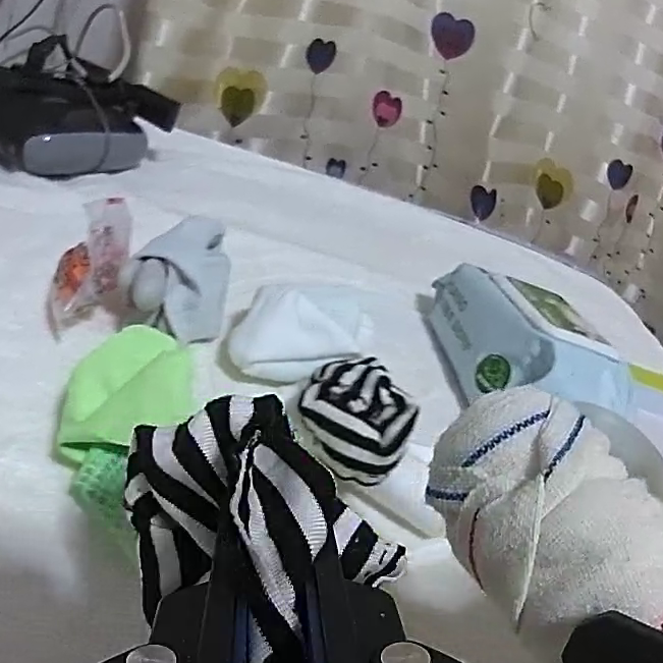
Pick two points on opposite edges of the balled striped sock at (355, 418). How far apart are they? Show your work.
Actual size ≈ 5.3 cm
Opposite edges: (312, 372), (398, 464)
Size in pixels = √((398 - 312)² + (464 - 372)²) = 126 px
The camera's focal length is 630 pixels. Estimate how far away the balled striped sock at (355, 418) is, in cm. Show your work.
Depth = focal length · actual size / size in pixels = 630 · 5.3 / 126 = 26.5 cm
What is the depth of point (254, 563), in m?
0.101
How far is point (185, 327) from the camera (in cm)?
31.1
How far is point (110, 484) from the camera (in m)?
0.212
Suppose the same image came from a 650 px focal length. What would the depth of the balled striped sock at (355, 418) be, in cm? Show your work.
Depth = focal length · actual size / size in pixels = 650 · 5.3 / 126 = 27.3 cm
